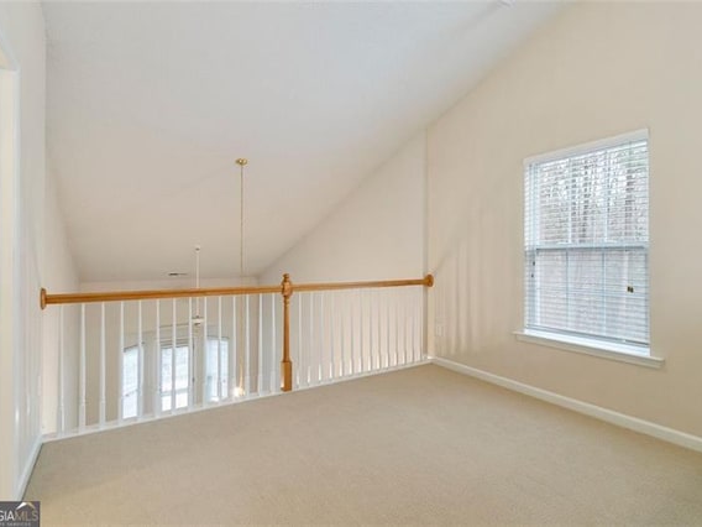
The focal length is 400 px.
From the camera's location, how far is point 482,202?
3.65 m

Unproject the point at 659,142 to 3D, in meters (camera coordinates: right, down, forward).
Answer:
(1.91, -0.75, 2.48)

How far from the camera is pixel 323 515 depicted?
1780 millimetres

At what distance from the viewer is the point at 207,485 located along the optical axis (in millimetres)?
2009

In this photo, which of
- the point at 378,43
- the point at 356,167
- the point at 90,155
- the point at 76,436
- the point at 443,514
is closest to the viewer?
the point at 443,514

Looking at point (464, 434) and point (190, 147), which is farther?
point (190, 147)

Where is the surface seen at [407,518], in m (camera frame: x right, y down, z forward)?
(0.24, 1.10, 1.75)

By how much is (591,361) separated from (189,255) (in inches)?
209

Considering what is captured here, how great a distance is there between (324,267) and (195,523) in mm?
4400

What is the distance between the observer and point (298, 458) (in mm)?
2280

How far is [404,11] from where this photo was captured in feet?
9.15

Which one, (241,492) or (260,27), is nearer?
(241,492)

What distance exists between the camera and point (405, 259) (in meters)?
4.55

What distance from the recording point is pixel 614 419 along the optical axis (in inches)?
106

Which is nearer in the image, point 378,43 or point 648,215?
point 648,215

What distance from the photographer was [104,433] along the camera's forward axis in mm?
2607

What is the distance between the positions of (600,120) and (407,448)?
8.34ft

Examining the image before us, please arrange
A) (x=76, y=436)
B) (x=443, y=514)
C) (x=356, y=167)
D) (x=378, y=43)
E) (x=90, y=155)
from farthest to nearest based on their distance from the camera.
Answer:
(x=356, y=167) > (x=90, y=155) > (x=378, y=43) > (x=76, y=436) > (x=443, y=514)

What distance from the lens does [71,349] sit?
5.14 meters

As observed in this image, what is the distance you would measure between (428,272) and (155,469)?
2.98 metres

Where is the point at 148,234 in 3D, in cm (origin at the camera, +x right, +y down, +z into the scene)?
(-258, -37, 522)

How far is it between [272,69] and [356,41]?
666 millimetres

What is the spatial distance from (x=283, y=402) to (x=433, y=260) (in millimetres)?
2066
